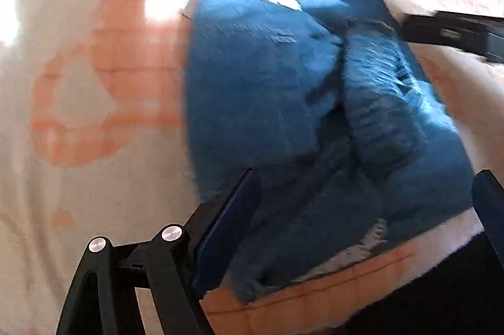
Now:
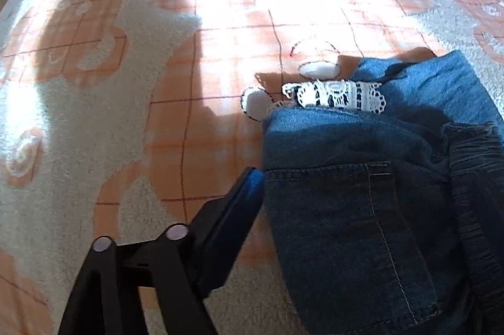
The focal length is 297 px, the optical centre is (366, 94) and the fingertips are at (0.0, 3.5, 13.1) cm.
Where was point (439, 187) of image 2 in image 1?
[331, 57]
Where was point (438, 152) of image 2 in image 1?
[338, 38]
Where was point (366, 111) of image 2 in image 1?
[283, 5]
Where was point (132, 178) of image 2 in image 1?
[75, 55]
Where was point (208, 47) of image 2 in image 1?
out of view
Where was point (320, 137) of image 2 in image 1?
[239, 10]
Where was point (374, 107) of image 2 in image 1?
[291, 5]
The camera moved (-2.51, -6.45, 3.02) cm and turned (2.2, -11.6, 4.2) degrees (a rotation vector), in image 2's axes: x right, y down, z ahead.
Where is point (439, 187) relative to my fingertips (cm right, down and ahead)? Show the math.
In image 1: (331, 57)
Lens distortion: small
Without the rotation = (331, 57) rotated by (-2.2, 11.6, -4.2) degrees = (389, 69)
Parallax in y = 69 - 187 = -118 px
Pixels from centre = 69 - 94 = -25 px
Depth = (focal length × move down - pixels from centre × move ahead) / parallax = (297 × (-6.45) - (-25) × 3.02) / (-118) = (-1915.65 - (-75.5)) / (-118) = -1840.15 / (-118) = 15.6 cm
Right of the camera ≈ 4.0 cm
Down from the camera ≈ 5.2 cm
Offset = (right, down, depth) - fingertips = (4.0, 5.2, 15.6) - (0.0, 3.5, 13.1) = (4.0, 1.7, 2.5) cm
Between the fingers? no
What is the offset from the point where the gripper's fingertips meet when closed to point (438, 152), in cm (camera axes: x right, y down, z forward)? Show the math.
In image 1: (338, 38)
Lens distortion: small
Without the rotation = (338, 38) rotated by (-2.2, 11.6, -4.2) degrees = (395, 50)
Parallax in y = 50 - 152 = -102 px
Pixels from centre = 50 - 94 = -44 px
Depth = (focal length × move down - pixels from centre × move ahead) / parallax = (297 × (-6.45) - (-44) × 3.02) / (-102) = (-1915.65 - (-132.88)) / (-102) = -1782.77 / (-102) = 17.5 cm
Right of the camera ≈ 4.4 cm
Down from the camera ≈ 3.6 cm
Offset = (right, down, depth) - fingertips = (4.4, 3.6, 17.5) - (0.0, 3.5, 13.1) = (4.4, 0.1, 4.4) cm
Between the fingers? no
